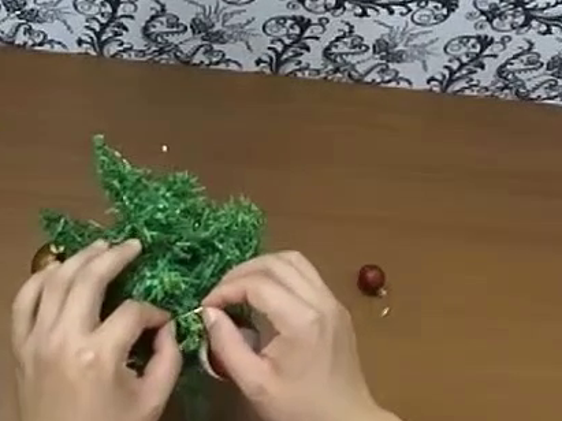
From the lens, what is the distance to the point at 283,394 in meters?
0.469

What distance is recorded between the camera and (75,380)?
16.68 inches

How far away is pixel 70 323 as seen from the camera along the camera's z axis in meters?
0.435

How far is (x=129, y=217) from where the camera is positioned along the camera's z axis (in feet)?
1.590

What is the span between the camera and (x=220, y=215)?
553mm

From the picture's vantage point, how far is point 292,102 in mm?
949

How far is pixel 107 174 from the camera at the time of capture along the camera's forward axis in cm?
47.5

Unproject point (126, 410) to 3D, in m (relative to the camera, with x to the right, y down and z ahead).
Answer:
(-0.093, 0.119, 0.438)

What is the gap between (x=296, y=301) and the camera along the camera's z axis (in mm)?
476

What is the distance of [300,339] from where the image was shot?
0.464m
